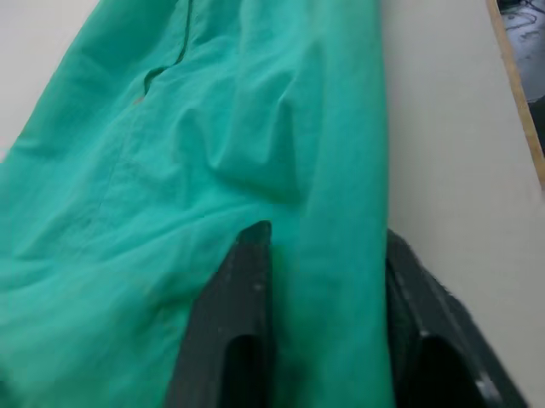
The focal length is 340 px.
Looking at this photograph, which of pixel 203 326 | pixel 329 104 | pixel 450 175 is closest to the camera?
pixel 203 326

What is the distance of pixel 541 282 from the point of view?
97mm

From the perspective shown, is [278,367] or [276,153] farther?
[276,153]

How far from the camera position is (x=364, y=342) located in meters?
0.063

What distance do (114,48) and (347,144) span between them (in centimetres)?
15.1

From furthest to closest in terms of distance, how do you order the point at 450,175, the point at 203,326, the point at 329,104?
the point at 450,175
the point at 329,104
the point at 203,326

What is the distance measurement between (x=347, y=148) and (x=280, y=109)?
29mm

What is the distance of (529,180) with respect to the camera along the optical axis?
0.381 feet

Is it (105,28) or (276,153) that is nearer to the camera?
(276,153)

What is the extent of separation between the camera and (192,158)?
11.8 cm

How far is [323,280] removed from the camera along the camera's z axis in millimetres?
70

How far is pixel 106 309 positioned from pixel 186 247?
25 mm

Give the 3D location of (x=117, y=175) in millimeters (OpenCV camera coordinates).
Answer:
(-60, -11, 129)

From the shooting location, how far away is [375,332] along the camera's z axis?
6.3 centimetres

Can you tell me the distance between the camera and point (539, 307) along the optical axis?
0.309 feet

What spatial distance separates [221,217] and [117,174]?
0.056m

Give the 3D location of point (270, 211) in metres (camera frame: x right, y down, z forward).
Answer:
(-0.001, 0.002, 0.097)

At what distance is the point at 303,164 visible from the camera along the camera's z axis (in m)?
0.091

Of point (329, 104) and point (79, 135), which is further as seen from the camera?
point (79, 135)

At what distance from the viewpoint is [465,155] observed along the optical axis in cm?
12.9

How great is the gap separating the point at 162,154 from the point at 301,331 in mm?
86

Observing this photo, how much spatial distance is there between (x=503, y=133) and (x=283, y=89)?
0.303 feet

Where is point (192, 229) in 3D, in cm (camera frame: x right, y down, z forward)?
(-2.3, 0.8, 9.7)
